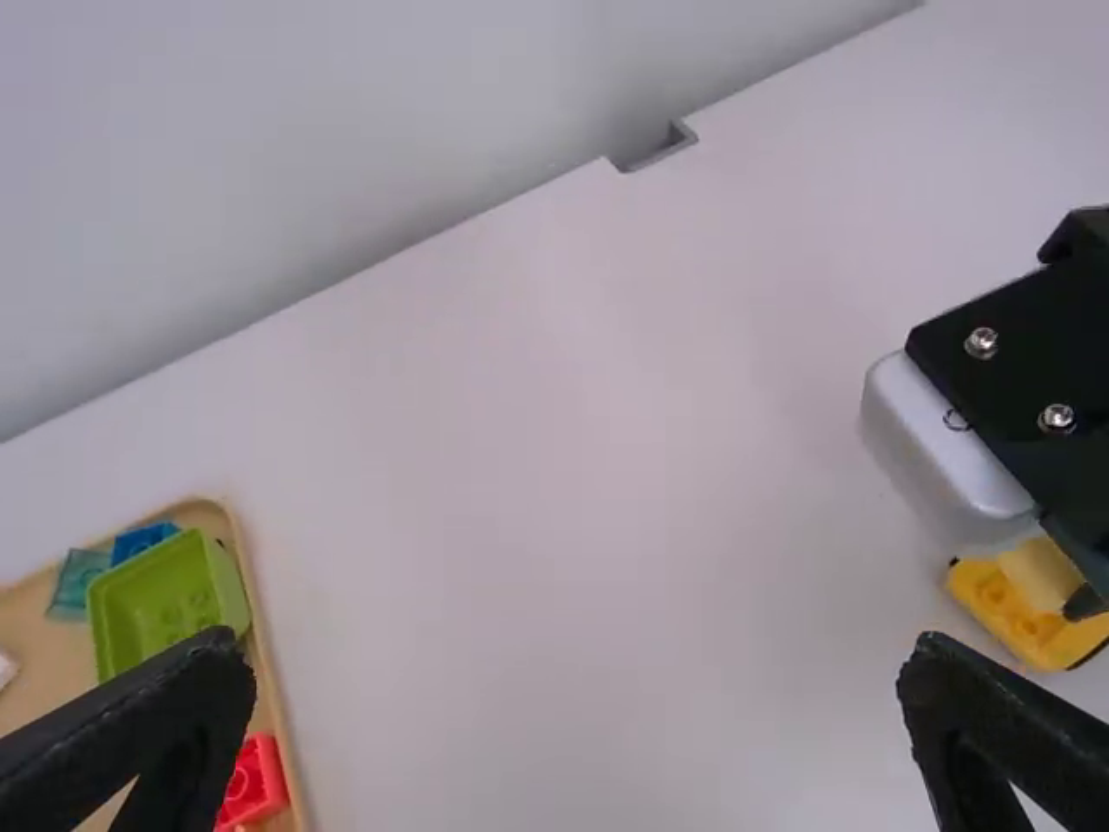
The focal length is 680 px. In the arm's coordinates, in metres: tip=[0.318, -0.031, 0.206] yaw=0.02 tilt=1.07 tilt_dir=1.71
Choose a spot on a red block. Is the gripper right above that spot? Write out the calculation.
Red block: at (253, 786)
Where the gripper would land: (687, 814)
Gap right in the image ≈ -0.188 m
Gap up in the image ≈ 0.011 m
Image right, in the arm's axes = (cos(yaw), sin(yaw)) = (cos(0.02), sin(0.02)) = (1.000, 0.020)
Image up, in the arm's axes = (-sin(yaw), cos(yaw)) = (-0.020, 1.000)
Move = gap right * image right + gap up * image up = -0.188 * (1.000, 0.020) + 0.011 * (-0.020, 1.000) = (-0.188, 0.007) m
Goal = tip + move = (0.318, -0.031) + (-0.188, 0.007) = (0.130, -0.024) m
Distance to move = sqrt((-0.188)^2 + 0.007^2) = 0.188 m
Lined up (within 0.02 m)? 0.188 >= 0.02, so no
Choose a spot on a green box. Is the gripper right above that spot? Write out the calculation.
Green box: at (170, 600)
Where the gripper would land: (687, 814)
Gap right in the image ≈ -0.256 m
Gap up in the image ≈ 0.098 m
Image right, in the arm's axes = (cos(yaw), sin(yaw)) = (cos(0.02), sin(0.02)) = (1.000, 0.020)
Image up, in the arm's axes = (-sin(yaw), cos(yaw)) = (-0.020, 1.000)
Move = gap right * image right + gap up * image up = -0.256 * (1.000, 0.020) + 0.098 * (-0.020, 1.000) = (-0.258, 0.093) m
Goal = tip + move = (0.318, -0.031) + (-0.258, 0.093) = (0.060, 0.062) m
Distance to move = sqrt((-0.258)^2 + 0.093^2) = 0.274 m
Lined up (within 0.02 m)? 0.274 >= 0.02, so no
